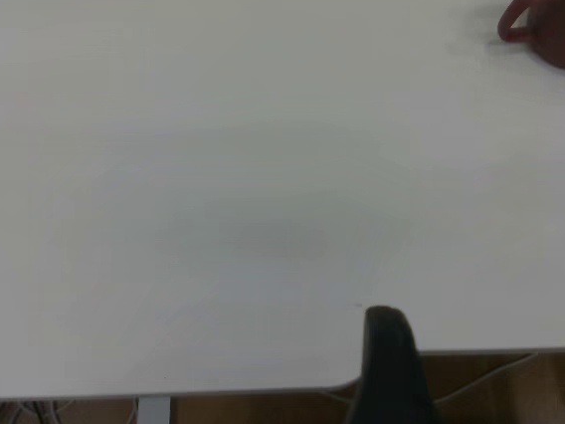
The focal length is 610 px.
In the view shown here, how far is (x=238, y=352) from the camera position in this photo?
1.525ft

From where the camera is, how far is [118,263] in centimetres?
49.4

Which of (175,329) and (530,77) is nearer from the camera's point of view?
(175,329)

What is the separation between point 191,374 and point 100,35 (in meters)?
0.34

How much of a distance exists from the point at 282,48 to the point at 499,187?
24.0 cm

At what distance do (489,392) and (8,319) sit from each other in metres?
1.02

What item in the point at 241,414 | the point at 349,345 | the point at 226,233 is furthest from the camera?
the point at 241,414

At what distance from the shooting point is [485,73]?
57.7cm

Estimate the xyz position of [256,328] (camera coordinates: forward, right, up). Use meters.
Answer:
(0.473, -0.020, -0.091)

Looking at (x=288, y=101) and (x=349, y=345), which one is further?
(x=288, y=101)

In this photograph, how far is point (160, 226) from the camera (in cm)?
50.8

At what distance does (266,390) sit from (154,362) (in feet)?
0.28

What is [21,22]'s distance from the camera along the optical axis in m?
0.59

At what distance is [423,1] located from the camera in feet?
2.01

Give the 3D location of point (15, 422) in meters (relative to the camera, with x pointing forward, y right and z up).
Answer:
(1.210, -0.522, -0.412)

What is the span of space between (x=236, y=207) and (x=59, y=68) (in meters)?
0.22

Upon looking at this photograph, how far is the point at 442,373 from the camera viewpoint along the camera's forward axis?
4.078 ft

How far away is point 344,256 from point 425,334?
0.287ft

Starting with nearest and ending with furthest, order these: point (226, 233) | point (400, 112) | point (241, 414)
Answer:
point (226, 233)
point (400, 112)
point (241, 414)

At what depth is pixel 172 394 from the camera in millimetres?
454

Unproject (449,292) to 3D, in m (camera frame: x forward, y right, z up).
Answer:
(0.486, 0.133, -0.064)

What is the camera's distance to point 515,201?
1.709 feet
